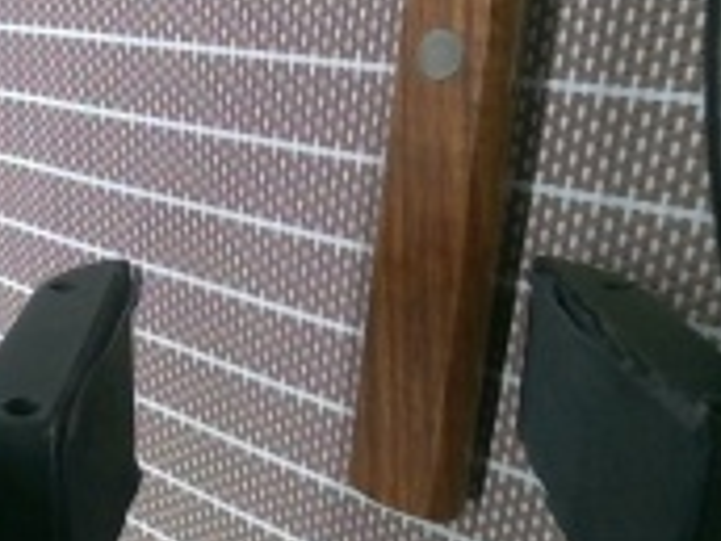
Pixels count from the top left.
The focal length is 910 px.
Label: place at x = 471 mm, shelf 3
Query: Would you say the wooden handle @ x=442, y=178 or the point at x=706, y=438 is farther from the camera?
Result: wooden handle @ x=442, y=178
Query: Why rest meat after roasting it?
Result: Resting helps the meat hold on to its juices when it is cut.
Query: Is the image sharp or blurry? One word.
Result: Blurry
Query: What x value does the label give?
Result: 471 mm
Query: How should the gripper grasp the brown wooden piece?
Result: Close the jaws on its long sides
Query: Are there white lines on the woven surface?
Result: Yes, several white lines
